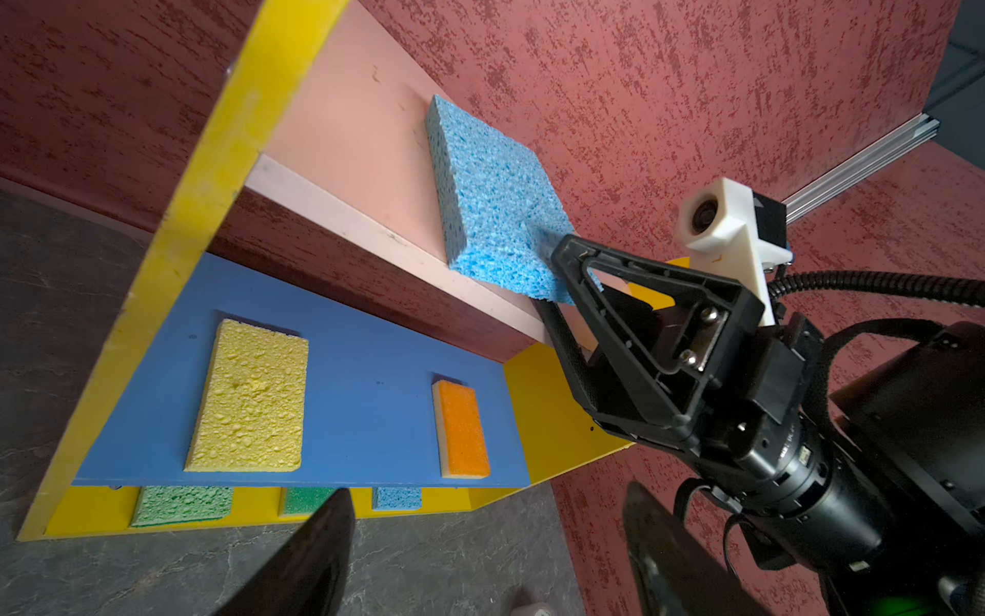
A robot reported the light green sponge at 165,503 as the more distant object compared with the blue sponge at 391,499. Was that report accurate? no
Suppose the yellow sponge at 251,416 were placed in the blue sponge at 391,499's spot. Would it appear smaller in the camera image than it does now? yes
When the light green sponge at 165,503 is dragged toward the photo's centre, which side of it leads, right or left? right
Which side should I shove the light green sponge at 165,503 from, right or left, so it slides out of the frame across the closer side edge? right
